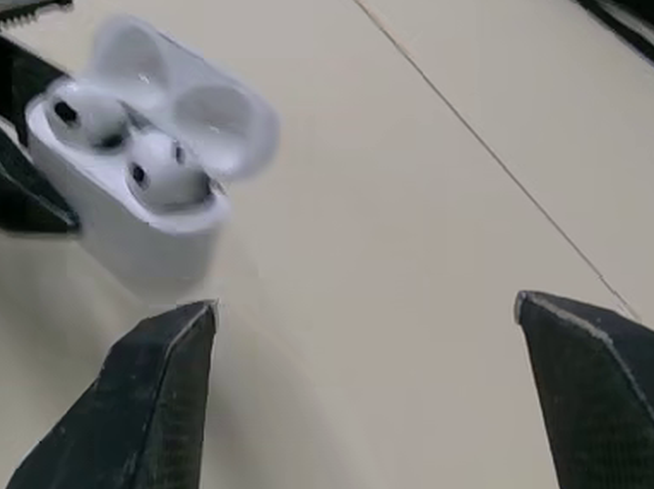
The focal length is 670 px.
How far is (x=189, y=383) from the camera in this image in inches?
3.30

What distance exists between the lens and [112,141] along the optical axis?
14.7 cm

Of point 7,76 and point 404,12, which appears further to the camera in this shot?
point 404,12

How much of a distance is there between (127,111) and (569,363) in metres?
0.106

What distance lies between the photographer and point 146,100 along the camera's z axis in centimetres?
14.8

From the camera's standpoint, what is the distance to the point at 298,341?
0.261 m

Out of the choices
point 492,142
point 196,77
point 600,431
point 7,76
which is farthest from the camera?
point 492,142

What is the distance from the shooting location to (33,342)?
0.231 metres

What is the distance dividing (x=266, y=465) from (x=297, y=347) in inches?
1.92

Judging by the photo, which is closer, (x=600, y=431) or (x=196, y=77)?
(x=600, y=431)

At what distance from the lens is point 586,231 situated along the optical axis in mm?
345

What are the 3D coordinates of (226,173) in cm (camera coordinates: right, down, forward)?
(-2.1, -1.5, 14.0)

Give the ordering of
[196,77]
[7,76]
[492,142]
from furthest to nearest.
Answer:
[492,142]
[7,76]
[196,77]

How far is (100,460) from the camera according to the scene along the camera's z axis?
0.208 feet

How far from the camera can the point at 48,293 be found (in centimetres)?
24.3

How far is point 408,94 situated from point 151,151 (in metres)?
0.272

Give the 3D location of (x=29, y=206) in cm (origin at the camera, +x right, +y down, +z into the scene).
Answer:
(-6.8, -0.9, 15.2)

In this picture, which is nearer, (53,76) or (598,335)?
(598,335)

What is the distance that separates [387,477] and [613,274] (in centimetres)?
16.9

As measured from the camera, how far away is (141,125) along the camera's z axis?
144 millimetres

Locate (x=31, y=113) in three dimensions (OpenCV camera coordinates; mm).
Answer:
(-65, -29, 147)

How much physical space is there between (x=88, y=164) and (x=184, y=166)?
0.023 m

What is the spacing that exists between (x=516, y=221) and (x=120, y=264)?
23.5cm
